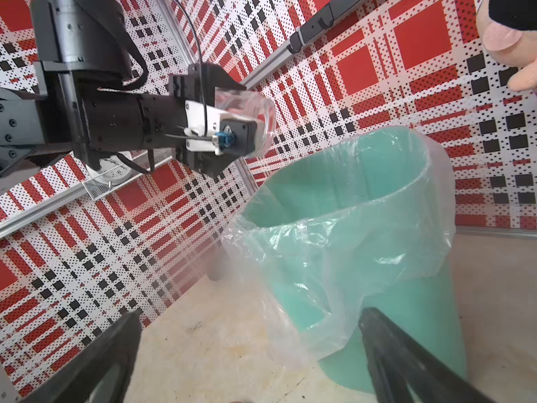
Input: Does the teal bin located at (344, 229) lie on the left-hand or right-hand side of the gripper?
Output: Right, no doubt.
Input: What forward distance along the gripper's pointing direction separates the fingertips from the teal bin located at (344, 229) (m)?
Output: That'd be 0.086 m.
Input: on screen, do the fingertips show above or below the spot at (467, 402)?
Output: In the frame, the fingertips are above the spot at (467, 402).
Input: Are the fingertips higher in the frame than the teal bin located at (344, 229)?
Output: No.
